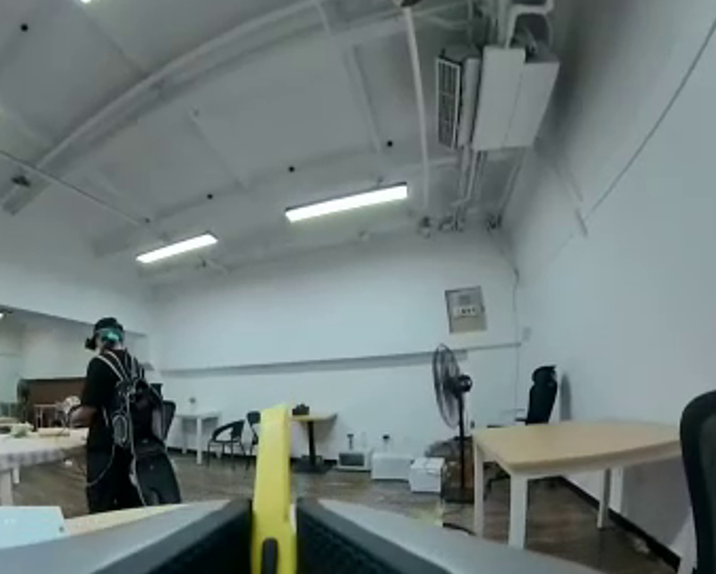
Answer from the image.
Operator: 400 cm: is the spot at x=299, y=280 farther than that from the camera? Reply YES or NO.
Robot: YES.
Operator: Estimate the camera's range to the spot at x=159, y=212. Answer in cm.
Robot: Estimated at 374.3 cm.
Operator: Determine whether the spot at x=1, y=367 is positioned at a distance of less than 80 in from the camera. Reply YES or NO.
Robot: NO.
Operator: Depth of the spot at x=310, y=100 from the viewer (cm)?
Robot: Depth: 272.9 cm.
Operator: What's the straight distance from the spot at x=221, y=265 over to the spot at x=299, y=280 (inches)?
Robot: ~50.0 in
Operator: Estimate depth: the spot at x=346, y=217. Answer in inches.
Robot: Looks like 171.2 in.
